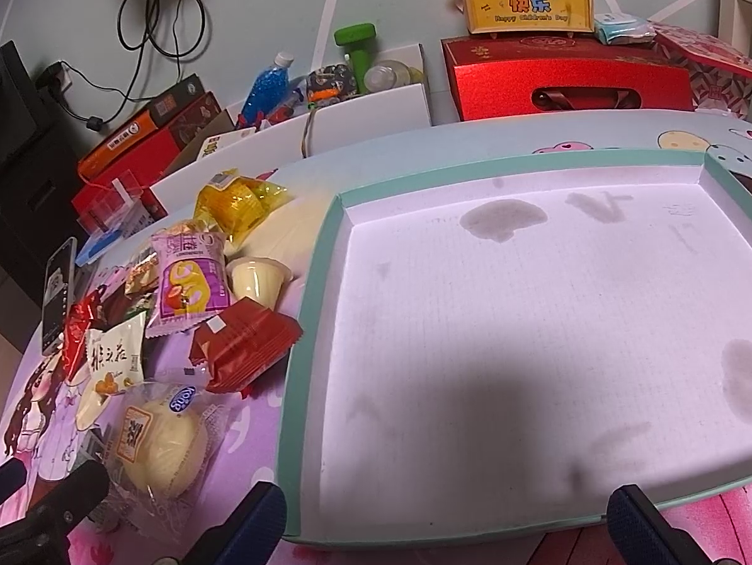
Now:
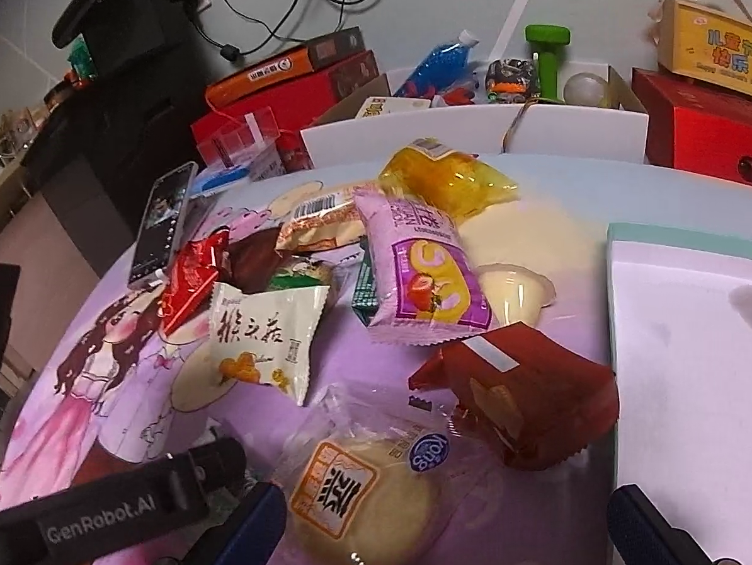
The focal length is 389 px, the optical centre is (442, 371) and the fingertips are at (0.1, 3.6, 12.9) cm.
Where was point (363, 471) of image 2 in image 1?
[144, 417]
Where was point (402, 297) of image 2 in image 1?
[162, 304]
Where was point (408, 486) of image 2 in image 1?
[172, 422]
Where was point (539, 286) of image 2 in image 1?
[270, 266]
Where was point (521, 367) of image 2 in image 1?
[226, 327]
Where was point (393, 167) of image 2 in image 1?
[200, 204]
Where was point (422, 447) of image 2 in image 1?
[178, 396]
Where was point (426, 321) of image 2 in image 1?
[183, 315]
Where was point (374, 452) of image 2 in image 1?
[152, 405]
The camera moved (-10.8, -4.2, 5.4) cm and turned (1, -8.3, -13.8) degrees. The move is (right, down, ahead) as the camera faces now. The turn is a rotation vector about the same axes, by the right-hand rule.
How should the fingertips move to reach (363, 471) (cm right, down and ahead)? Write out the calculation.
Match in image 1: (144, 417)
Lens distortion: too large to triangulate
Depth by eye ≈ 12.8 cm
Right of the camera = (x − centre x) × depth ÷ focal length = (363 − 442) × 12.8 ÷ 389 = -2.6 cm
Down from the camera = (y − centre y) × depth ÷ focal length = (471 − 371) × 12.8 ÷ 389 = 3.3 cm
Offset = (right, down, depth) − fingertips = (-2.6, 3.3, 12.8) − (0.1, 3.6, 12.9) = (-2.7, -0.3, -0.1) cm
Between the fingers? maybe
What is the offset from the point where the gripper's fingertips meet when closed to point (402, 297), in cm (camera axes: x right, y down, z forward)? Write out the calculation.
Match in image 1: (162, 304)
Lens distortion: too large to triangulate
Depth by eye ≈ 15.3 cm
Right of the camera = (x − centre x) × depth ÷ focal length = (402 − 442) × 15.3 ÷ 389 = -1.6 cm
Down from the camera = (y − centre y) × depth ÷ focal length = (297 − 371) × 15.3 ÷ 389 = -2.9 cm
Offset = (right, down, depth) − fingertips = (-1.6, -2.9, 15.3) − (0.1, 3.6, 12.9) = (-1.7, -6.5, 2.4) cm
Between the fingers? no
